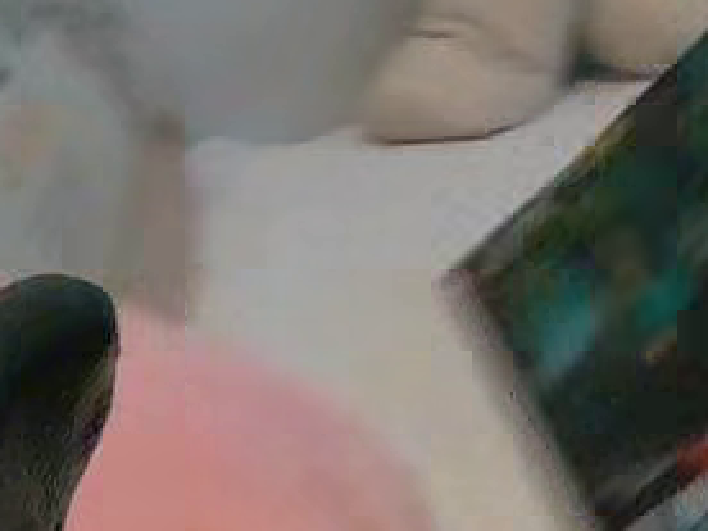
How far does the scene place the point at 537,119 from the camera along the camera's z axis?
115.4 centimetres

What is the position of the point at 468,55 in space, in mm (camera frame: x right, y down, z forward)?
(128, -235, 1164)

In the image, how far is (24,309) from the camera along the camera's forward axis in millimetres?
92

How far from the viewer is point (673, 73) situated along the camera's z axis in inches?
13.69

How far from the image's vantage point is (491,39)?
1.17 m

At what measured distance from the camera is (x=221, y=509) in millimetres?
348

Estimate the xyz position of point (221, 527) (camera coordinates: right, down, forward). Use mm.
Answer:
(-42, 84, 340)

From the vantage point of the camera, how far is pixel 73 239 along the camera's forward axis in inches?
29.78

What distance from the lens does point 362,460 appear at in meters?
0.45

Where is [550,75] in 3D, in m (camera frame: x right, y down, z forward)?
(0.225, -0.216, 1.190)

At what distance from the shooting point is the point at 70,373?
3.64 inches

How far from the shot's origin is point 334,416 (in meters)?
0.47
